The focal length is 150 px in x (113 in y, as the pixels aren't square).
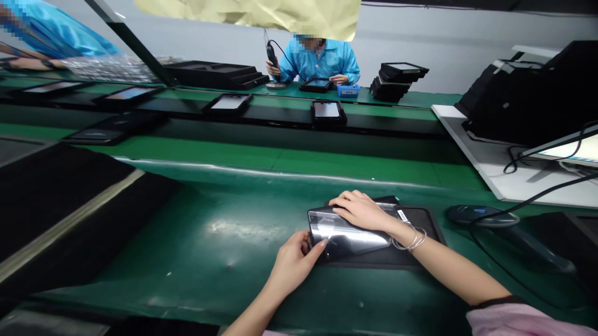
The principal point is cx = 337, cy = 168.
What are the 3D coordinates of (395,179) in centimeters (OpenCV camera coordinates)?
(17.1, 4.4, 43.8)

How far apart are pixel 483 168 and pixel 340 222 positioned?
0.507 metres

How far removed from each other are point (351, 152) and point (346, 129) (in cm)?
16.8

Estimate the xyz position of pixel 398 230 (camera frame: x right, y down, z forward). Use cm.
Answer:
(10.4, 14.2, 25.4)

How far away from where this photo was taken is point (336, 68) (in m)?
0.951

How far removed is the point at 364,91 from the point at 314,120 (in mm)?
596

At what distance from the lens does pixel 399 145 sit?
569 millimetres

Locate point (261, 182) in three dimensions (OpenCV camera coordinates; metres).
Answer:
(-0.207, 0.051, 0.400)

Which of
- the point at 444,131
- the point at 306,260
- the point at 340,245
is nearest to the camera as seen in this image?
the point at 306,260

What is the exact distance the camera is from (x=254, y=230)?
32.0cm

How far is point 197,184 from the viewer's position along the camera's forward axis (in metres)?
0.383

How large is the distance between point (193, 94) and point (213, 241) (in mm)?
983

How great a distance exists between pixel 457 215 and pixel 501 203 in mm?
180

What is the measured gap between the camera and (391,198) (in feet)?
1.180

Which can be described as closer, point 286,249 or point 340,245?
point 286,249

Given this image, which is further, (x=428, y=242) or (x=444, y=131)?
(x=444, y=131)

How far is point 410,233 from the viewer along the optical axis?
252mm

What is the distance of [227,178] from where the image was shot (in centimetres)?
40.0

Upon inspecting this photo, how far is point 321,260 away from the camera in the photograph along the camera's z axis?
0.924 feet

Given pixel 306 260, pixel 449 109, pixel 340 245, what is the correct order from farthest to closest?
pixel 449 109, pixel 340 245, pixel 306 260

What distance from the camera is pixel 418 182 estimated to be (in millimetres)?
437

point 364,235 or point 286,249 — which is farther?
point 364,235

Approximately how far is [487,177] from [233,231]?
0.701 meters
